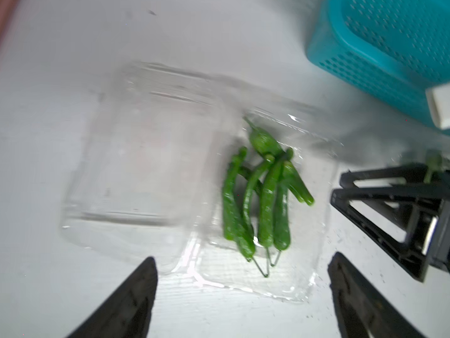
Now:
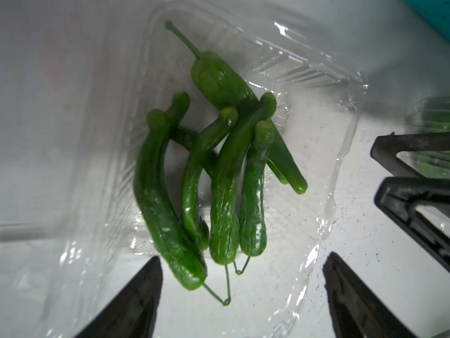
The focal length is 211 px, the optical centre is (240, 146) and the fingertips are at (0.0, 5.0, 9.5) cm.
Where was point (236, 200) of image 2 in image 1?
[272, 208]
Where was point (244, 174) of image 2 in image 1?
[276, 193]
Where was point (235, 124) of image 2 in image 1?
[272, 164]
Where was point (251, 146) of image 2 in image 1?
[280, 175]
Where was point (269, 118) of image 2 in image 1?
[289, 159]
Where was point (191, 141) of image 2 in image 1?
[250, 172]
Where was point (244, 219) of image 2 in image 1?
[276, 223]
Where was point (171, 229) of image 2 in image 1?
[238, 217]
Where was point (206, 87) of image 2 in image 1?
[258, 144]
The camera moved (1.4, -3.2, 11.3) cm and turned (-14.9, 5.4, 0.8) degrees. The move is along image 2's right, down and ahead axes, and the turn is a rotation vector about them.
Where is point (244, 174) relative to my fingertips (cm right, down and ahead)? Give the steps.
Match in image 1: (276, 193)
Lens distortion: small, but non-square pixels can throw off triangulation
Depth ~ 12.8 cm
Right of the camera = (x - centre x) * depth / focal length = (244 - 240) * 12.8 / 211 = 0.2 cm
Down from the camera = (y - centre y) * depth / focal length = (174 - 146) * 12.8 / 211 = 1.7 cm
From the fingertips = (right, down, depth) - fingertips = (0.2, 1.7, 12.8) - (0.0, 5.0, 9.5) = (0.2, -3.3, 3.3) cm
Between the fingers? no
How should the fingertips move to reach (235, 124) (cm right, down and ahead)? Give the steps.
Match in image 1: (272, 164)
Lens distortion: small, but non-square pixels can throw off triangulation
Depth ~ 12.2 cm
Right of the camera ~ -0.3 cm
Down from the camera ~ -1.1 cm
From the fingertips = (right, down, depth) - fingertips = (-0.3, -1.1, 12.2) - (0.0, 5.0, 9.5) = (-0.3, -6.1, 2.7) cm
Between the fingers? no
